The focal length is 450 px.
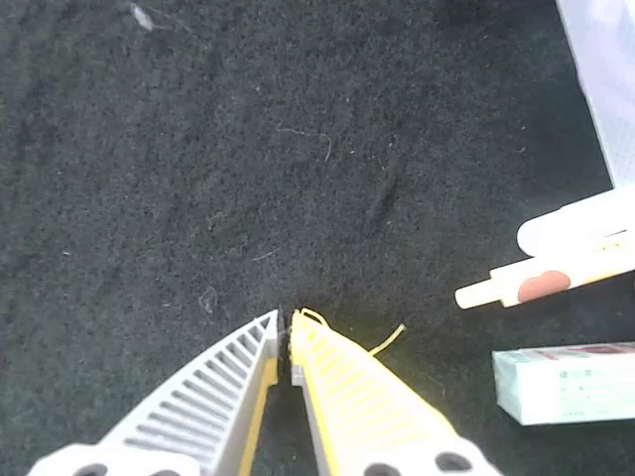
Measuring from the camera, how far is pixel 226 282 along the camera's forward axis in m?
0.134

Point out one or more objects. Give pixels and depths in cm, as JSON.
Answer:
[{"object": "mint-green rectangular eraser block", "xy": [566, 381], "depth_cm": 11.2}]

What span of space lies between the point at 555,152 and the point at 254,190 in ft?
0.301

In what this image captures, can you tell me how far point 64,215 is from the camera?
0.446 feet

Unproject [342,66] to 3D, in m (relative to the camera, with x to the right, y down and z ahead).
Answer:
(0.011, -0.051, 0.140)

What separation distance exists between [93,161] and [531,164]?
0.132 meters

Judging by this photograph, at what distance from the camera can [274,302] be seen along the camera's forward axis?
0.133 metres

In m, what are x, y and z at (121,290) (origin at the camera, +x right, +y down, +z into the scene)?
(-0.055, 0.017, 0.134)

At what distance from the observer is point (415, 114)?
0.455 feet

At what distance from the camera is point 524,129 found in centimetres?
13.8

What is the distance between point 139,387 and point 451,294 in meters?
0.095

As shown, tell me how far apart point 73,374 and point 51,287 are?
0.087 ft

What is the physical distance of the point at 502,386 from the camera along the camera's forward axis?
0.411 feet

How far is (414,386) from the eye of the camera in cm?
13.1

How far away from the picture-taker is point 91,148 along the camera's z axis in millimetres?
138
